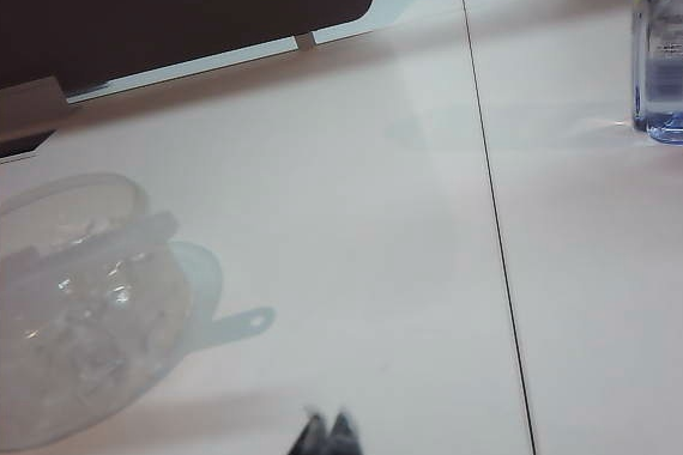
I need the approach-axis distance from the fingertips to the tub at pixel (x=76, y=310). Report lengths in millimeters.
150

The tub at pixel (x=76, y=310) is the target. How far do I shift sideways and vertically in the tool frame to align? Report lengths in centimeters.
left: 15.2 / down: 11.0

